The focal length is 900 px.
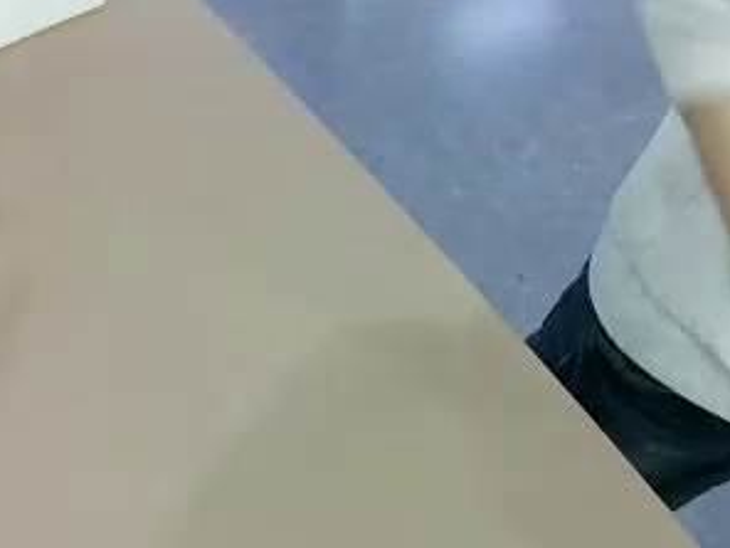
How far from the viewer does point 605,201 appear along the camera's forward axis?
1840mm

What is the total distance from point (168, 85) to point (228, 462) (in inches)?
11.81

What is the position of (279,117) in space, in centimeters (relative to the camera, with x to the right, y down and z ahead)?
(-6.0, -11.4, 64.3)

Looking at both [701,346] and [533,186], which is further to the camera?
[533,186]

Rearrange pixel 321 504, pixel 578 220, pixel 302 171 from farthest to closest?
pixel 578 220 → pixel 302 171 → pixel 321 504

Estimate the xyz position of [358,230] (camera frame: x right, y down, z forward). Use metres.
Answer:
(-0.004, -0.029, 0.595)

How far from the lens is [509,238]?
175.5cm

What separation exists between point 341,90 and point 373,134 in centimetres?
13.7

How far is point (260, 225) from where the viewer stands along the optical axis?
586 mm

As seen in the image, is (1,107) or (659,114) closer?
(1,107)

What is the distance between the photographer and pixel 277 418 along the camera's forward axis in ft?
1.681

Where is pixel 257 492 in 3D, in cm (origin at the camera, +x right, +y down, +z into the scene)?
(-5.9, 12.0, 48.5)

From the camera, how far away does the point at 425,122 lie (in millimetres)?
1892

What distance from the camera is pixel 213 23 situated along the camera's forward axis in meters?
0.694

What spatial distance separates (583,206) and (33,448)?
1.506 meters

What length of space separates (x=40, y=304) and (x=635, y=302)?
44.3 centimetres

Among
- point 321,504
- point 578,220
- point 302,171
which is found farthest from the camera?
point 578,220

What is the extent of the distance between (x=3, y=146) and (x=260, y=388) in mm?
262

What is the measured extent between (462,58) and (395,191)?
44.1cm

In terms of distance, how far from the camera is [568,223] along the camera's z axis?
179.3cm

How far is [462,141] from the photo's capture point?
1876mm

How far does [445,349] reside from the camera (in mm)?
553

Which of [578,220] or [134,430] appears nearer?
[134,430]
